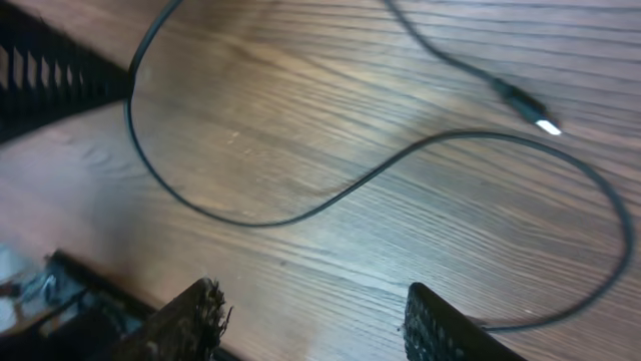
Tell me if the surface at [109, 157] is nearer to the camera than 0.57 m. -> Yes.
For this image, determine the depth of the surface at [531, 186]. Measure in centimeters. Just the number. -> 22.5
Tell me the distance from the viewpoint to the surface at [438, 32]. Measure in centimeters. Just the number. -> 22.0
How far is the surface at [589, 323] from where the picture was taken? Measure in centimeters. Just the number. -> 23.7
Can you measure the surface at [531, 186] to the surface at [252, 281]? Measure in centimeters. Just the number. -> 28.1
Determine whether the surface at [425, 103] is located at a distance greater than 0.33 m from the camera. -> No.
